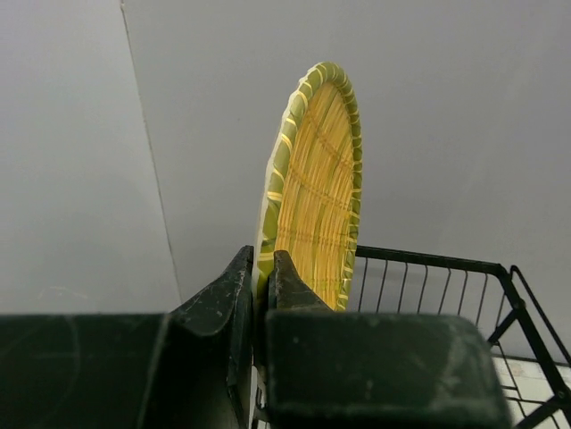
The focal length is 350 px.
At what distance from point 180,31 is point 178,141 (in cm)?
11.8

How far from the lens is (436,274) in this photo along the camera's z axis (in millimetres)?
498

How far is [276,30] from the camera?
1.079ft

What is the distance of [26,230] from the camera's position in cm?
24.5

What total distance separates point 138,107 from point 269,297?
13.82 inches

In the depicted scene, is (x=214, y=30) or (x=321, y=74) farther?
(x=214, y=30)

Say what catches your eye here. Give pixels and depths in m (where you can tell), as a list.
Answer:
- black wire dish rack (446, 279)
- yellow woven plate (317, 192): 0.203 m

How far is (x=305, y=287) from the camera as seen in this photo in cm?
10.0

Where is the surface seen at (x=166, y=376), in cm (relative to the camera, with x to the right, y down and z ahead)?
(-1.4, 1.9, 4.2)

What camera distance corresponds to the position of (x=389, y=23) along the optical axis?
1.037 ft

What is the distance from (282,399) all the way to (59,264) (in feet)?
1.014

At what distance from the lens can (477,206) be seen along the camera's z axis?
41.9 cm

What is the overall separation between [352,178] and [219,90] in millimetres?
195

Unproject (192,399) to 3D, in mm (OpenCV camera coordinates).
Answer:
(-13, 27, 52)

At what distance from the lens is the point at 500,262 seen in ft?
1.543

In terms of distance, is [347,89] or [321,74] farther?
[347,89]

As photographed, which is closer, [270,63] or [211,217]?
[270,63]

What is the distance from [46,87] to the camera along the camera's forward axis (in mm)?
249
